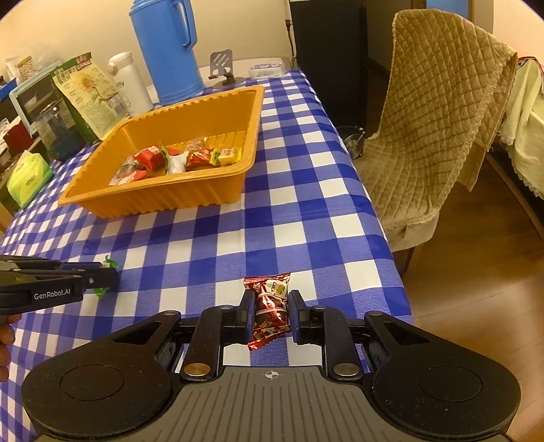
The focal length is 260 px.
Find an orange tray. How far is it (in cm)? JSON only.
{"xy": [153, 203], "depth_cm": 27.5}
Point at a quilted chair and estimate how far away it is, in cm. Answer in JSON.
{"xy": [424, 129], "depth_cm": 59.4}
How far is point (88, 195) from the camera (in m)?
0.236
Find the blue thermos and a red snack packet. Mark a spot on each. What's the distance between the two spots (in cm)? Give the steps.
Blue thermos: at (168, 51), depth ≈ 44.8 cm
Red snack packet: at (268, 306), depth ≈ 13.6 cm
Offset across the image ≈ 53.1 cm
Depth offset = 44.8 - 13.6 = 31.2 cm
Total distance = sqrt(offset across the image^2 + depth offset^2) = sqrt(53.1^2 + 31.2^2) = 61.6 cm
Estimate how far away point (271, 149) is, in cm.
33.3
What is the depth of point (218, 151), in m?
0.331
